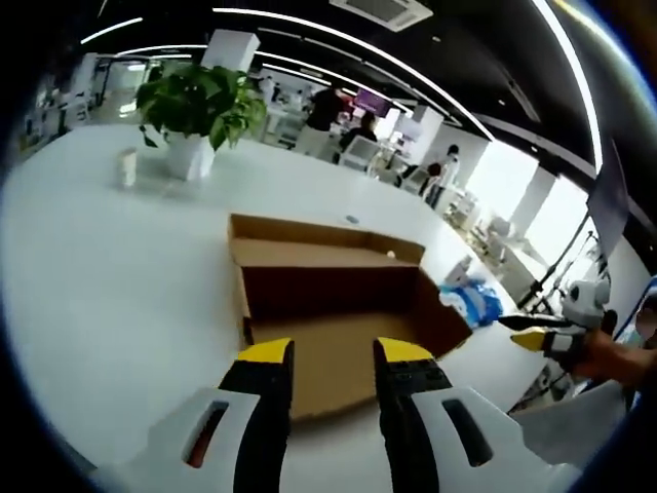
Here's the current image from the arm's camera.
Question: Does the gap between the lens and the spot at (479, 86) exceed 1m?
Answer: Yes

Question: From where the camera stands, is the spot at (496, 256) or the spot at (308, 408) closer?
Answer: The spot at (308, 408)

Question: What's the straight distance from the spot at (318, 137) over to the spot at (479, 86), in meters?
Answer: Approximately 3.58m

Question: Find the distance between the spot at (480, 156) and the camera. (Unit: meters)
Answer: Approximately 4.35m

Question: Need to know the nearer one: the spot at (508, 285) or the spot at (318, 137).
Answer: The spot at (508, 285)

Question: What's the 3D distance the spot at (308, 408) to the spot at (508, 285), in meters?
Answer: Approximately 2.71m

